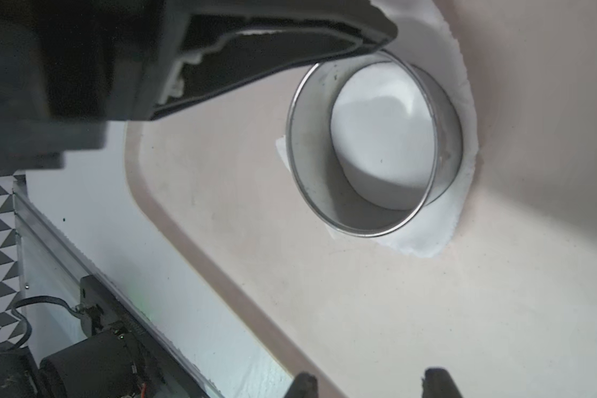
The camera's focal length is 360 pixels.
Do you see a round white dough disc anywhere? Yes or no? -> Yes
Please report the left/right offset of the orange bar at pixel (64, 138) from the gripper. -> Not in frame
